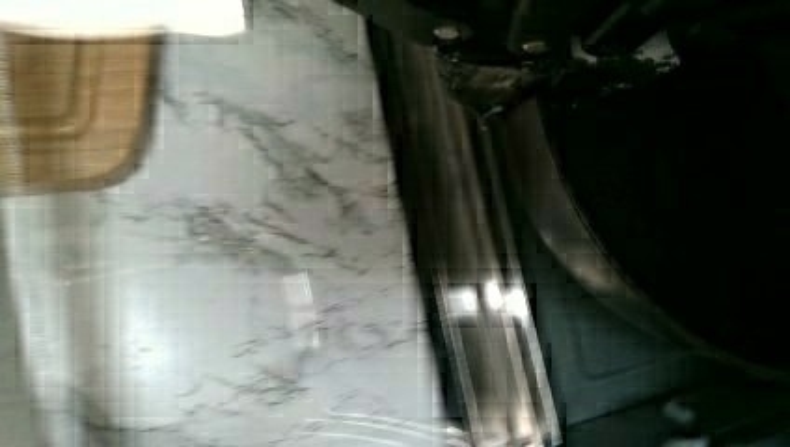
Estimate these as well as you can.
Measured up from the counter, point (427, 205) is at 37mm.
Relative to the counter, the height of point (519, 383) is 41mm.
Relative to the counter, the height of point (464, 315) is 37mm.
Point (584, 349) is 30mm above the counter.
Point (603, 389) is 29mm above the counter.
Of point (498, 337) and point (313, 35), point (313, 35) is lower.
